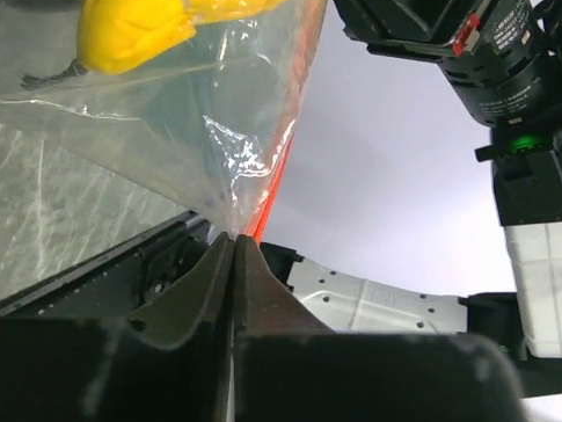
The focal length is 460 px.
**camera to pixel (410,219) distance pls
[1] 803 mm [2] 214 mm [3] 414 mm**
1

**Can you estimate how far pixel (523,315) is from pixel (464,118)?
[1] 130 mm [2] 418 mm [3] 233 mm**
2

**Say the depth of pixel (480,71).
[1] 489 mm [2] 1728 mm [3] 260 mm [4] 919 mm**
3

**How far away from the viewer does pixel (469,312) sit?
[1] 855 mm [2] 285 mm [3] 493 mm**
3

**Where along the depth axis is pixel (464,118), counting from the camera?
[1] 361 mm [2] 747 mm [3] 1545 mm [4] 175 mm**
2

